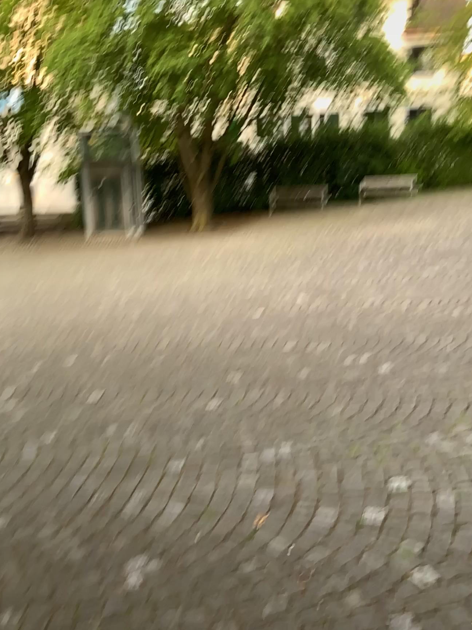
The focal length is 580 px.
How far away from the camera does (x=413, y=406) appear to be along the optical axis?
3.83 meters

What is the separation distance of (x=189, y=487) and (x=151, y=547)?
493mm

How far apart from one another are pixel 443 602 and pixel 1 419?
10.9 feet

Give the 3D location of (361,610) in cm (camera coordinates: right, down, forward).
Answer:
(47, 110, 215)

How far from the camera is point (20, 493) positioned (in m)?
3.20

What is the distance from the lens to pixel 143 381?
485 cm

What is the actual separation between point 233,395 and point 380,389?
1.08 meters

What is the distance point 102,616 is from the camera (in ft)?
7.41

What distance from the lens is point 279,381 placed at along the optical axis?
4535 millimetres

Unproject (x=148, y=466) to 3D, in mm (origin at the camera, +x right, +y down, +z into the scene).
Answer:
(-502, 873, 3353)

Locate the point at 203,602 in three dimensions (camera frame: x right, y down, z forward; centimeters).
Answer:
(-13, 113, 228)

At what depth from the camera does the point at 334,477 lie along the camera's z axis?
119 inches

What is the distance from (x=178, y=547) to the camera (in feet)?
8.54

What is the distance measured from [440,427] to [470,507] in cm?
84

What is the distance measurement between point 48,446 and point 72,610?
1.57 metres

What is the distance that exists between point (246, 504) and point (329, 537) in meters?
0.48

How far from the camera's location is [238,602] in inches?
88.8

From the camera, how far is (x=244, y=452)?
3.41m
